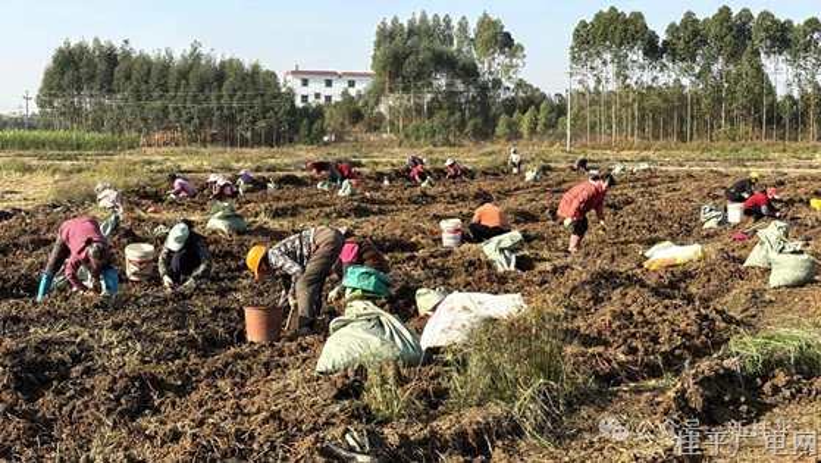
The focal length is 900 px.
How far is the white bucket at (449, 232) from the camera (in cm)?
1131.2
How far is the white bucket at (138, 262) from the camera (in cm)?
895.3
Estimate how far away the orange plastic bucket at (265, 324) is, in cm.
648.0
